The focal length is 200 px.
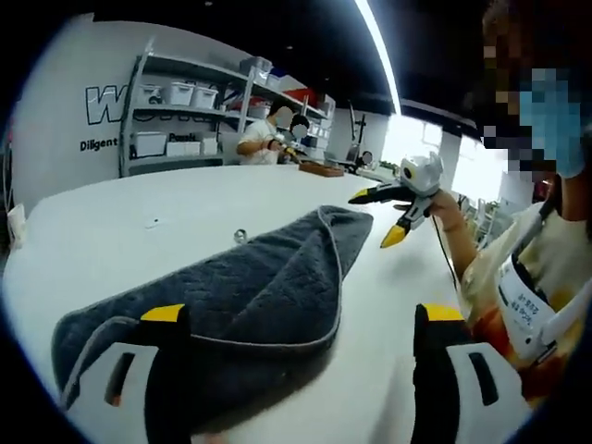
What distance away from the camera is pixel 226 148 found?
163.6 centimetres

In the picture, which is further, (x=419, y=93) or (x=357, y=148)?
(x=419, y=93)

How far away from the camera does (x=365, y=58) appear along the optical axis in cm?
261.1

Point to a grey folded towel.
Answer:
(264, 291)

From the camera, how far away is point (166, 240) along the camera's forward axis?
28.6 cm

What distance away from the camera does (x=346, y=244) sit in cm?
39.3

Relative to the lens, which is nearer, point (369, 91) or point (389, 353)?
point (389, 353)

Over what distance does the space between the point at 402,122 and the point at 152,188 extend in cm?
609.3

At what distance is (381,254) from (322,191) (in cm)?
52.0

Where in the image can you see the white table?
(102, 231)

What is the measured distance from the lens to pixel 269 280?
0.25 m

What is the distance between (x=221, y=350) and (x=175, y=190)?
1.931ft

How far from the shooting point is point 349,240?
1.359 ft

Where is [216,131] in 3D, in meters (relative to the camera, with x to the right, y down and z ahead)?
(-1.297, -1.402, 2.632)

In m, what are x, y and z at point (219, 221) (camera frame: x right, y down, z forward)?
(-0.174, -0.001, 0.399)

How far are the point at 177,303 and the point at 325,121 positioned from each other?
5272mm

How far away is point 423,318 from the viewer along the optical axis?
0.261ft

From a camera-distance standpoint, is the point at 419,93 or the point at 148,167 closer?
the point at 148,167

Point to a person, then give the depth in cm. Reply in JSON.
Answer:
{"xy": [264, 143], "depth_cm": 145.3}

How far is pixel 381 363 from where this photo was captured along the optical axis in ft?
0.50
